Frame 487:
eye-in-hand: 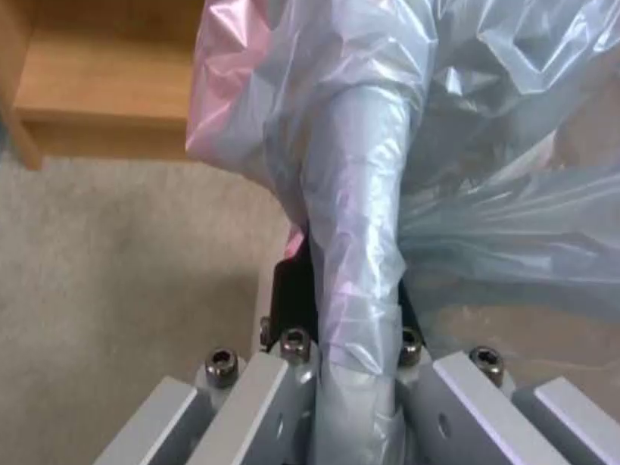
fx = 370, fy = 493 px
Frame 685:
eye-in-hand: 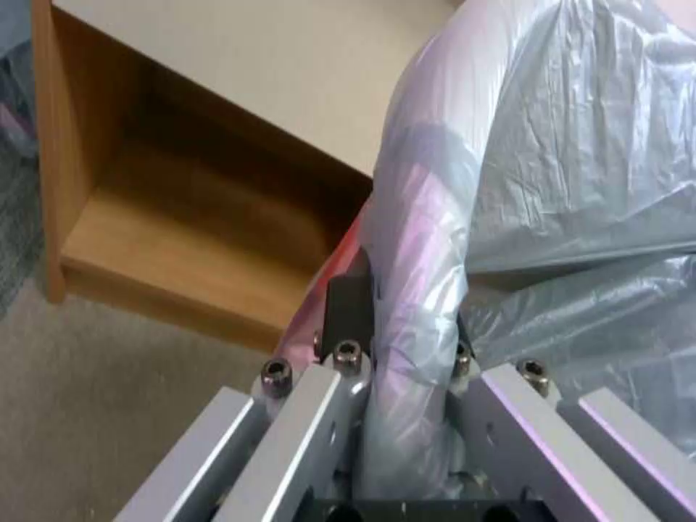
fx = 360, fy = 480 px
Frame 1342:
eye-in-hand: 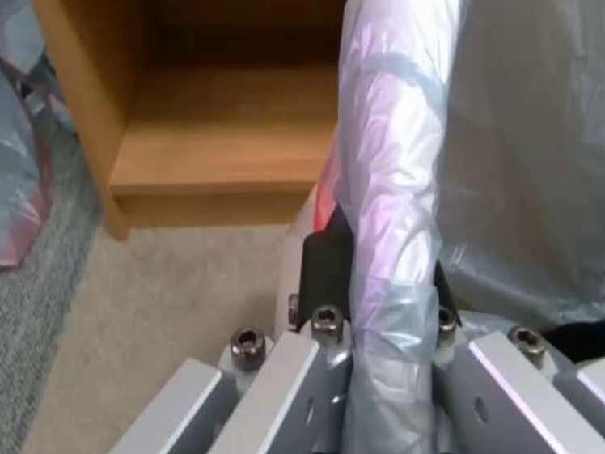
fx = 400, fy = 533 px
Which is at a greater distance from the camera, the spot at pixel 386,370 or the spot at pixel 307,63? The spot at pixel 307,63.
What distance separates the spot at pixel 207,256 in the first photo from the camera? 41 cm.
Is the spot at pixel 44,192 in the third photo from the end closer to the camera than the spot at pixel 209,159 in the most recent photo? Yes.
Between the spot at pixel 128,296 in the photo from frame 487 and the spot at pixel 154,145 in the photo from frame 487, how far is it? 13 cm.
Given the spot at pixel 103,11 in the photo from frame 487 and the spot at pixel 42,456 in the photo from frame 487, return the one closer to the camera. The spot at pixel 42,456 in the photo from frame 487.
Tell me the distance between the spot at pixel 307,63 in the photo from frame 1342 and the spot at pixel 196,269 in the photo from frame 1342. 29 cm.
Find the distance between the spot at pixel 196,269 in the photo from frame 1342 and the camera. 48 cm.
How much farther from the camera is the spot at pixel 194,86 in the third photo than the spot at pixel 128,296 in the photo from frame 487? 19 cm.
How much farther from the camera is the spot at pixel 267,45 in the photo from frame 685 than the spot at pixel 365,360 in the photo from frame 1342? 18 cm.
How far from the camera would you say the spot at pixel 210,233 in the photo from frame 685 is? 49 cm.
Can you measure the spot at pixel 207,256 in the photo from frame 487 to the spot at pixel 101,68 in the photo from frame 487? 19 cm.
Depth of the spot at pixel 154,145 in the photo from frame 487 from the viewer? 42 cm.
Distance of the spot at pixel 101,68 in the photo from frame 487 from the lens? 39 cm.
